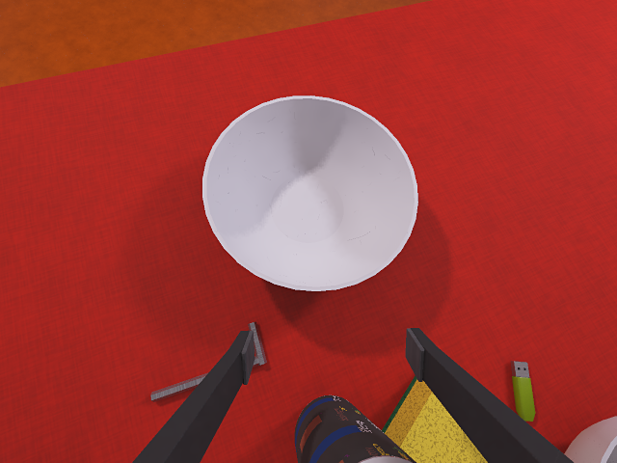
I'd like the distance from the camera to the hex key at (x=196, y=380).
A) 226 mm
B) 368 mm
A)

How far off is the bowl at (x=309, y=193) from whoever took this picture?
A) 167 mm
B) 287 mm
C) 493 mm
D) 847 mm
B)

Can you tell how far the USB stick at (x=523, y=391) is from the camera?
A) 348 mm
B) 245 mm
B)

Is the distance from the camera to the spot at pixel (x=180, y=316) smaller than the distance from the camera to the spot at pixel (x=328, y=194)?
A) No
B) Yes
B)

